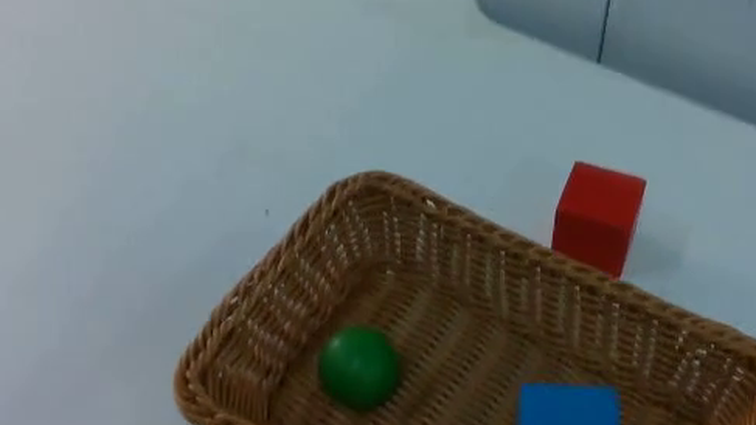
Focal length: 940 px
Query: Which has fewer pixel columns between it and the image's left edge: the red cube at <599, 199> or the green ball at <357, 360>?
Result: the green ball
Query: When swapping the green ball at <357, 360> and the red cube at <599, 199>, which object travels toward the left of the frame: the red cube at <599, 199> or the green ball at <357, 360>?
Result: the red cube
